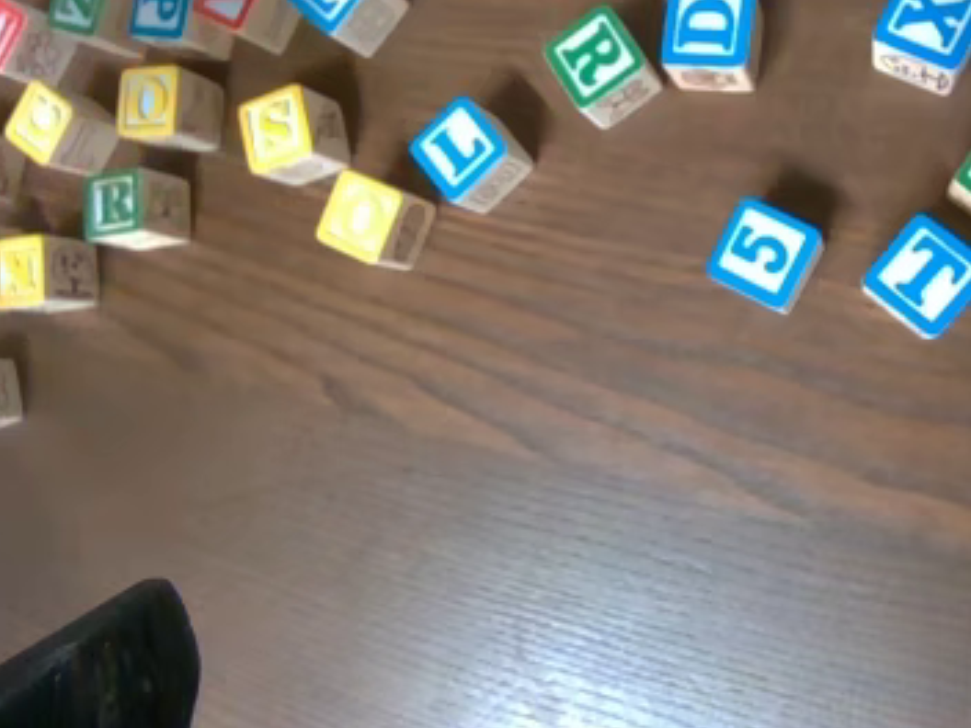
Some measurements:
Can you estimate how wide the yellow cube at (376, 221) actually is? 4.1 cm
